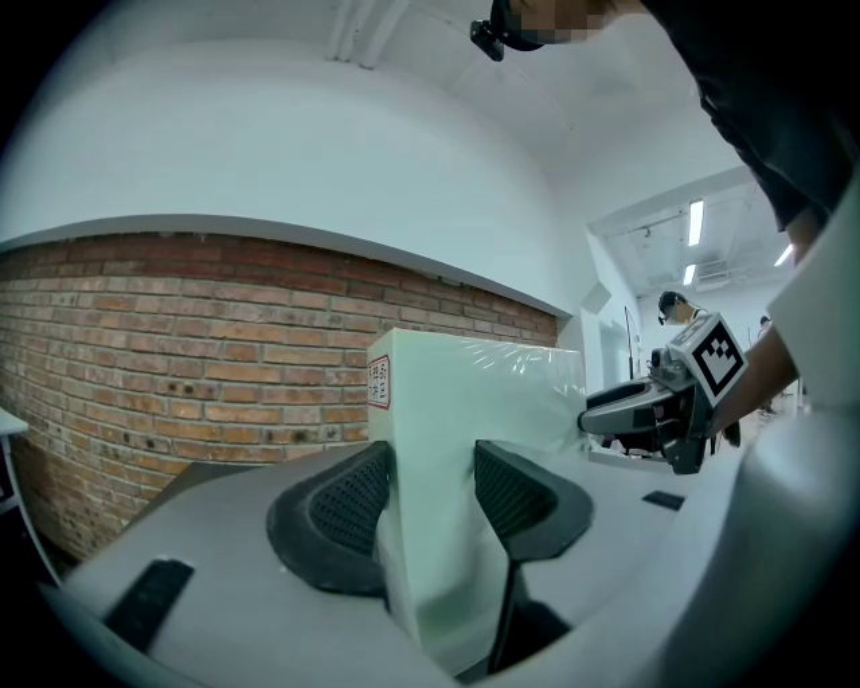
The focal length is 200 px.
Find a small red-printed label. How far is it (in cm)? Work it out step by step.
Pixel: (379, 382)
Endpoints: (379, 356), (379, 407)
Size in the image = 407 - 356 = 51 px
Physical size: about 3.0 cm
Depth = focal length * physical size / size in the image = 200 * 3.0 / 51 = 11.8 cm
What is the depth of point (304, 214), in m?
0.452
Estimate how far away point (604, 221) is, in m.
1.157
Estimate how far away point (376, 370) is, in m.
0.119
